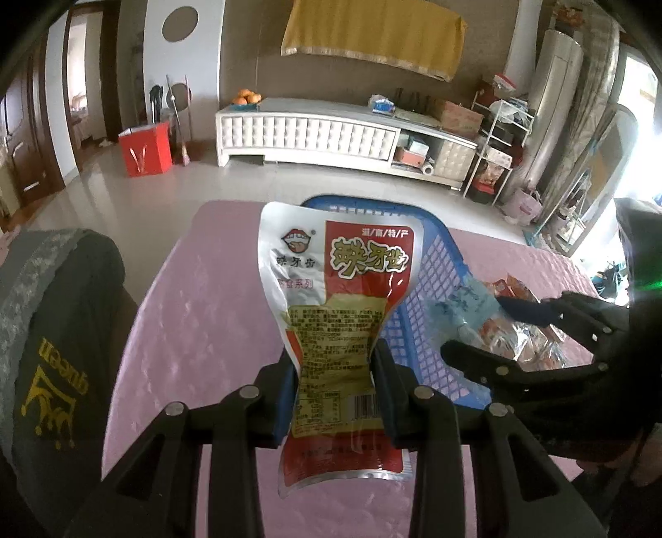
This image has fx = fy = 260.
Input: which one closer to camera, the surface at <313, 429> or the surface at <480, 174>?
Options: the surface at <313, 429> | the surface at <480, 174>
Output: the surface at <313, 429>
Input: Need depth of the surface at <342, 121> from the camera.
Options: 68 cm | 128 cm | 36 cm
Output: 128 cm
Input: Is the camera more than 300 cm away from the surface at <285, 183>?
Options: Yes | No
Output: No
